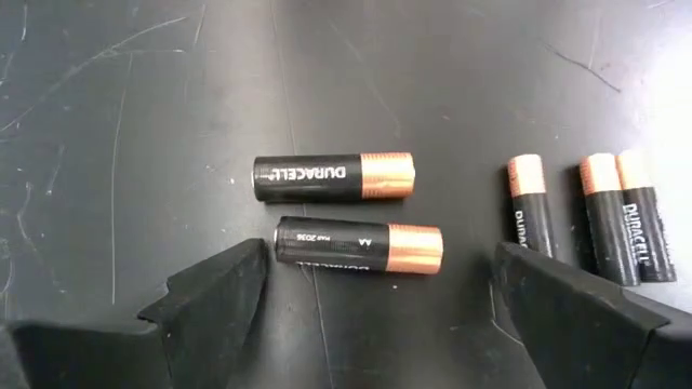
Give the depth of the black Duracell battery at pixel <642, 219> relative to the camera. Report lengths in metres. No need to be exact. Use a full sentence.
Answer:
Measured from the camera, the black Duracell battery at pixel <642, 219> is 0.12 m away.
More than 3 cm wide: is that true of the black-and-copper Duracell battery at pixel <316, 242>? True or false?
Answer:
false
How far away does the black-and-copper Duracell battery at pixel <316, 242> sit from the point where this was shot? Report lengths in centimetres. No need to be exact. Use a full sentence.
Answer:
The distance between the lens and the black-and-copper Duracell battery at pixel <316, 242> is 11 cm.
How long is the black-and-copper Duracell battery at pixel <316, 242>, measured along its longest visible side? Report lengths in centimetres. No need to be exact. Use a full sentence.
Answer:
The overall length of the black-and-copper Duracell battery at pixel <316, 242> works out to 5 cm.
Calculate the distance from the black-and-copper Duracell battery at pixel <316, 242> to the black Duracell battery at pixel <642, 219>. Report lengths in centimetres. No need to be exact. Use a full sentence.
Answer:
A string stretched from the black-and-copper Duracell battery at pixel <316, 242> to the black Duracell battery at pixel <642, 219> would measure 11 cm.
